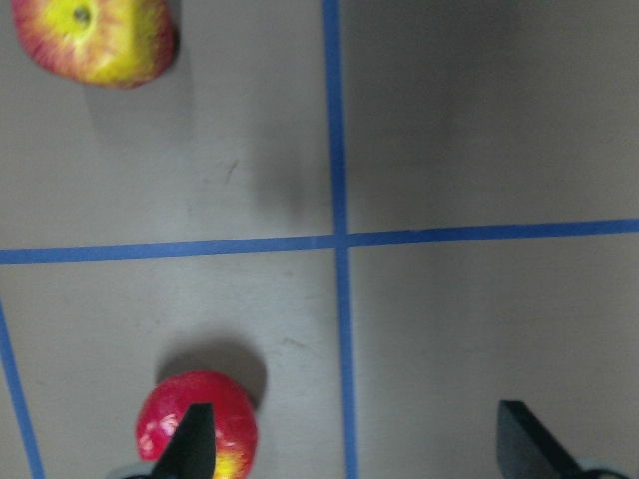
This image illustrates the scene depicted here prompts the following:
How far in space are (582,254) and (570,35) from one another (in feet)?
0.48

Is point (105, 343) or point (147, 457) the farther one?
point (105, 343)

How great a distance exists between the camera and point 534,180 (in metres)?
0.31

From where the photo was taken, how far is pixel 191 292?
0.32 meters

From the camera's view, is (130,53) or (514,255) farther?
(514,255)

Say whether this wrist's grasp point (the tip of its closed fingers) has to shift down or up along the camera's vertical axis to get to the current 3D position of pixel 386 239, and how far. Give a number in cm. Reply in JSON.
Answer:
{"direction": "up", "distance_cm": 5.8}

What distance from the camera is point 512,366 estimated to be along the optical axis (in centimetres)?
34.5

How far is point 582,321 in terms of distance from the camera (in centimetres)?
33.8

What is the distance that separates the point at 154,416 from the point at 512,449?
0.741 feet

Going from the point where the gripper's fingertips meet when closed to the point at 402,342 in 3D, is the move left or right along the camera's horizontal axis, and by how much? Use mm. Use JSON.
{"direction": "right", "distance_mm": 46}

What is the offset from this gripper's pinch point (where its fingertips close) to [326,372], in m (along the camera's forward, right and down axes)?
(0.180, -0.010, 0.040)

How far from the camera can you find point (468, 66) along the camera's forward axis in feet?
0.95

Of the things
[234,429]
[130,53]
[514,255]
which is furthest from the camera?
[514,255]

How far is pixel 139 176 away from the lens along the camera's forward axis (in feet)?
0.98

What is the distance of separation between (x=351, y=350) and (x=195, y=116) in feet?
0.64

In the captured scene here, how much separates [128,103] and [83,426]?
0.24m

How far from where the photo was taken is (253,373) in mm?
338

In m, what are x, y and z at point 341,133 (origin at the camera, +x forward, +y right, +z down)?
(0.297, 0.012, -0.068)

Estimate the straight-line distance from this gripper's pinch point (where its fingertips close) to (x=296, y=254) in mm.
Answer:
166

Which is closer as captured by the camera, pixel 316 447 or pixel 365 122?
pixel 365 122

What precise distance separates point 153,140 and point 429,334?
0.760ft

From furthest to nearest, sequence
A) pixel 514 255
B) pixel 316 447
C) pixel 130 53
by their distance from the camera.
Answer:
pixel 316 447 > pixel 514 255 > pixel 130 53

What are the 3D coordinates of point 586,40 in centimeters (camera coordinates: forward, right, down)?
(28.9, 16.5, -12.5)

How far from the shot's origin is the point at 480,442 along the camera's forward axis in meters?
0.36

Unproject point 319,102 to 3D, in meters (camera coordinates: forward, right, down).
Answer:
(0.292, -0.002, -0.086)

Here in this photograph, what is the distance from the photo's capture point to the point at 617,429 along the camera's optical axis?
36.3 cm

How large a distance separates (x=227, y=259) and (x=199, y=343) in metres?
0.07
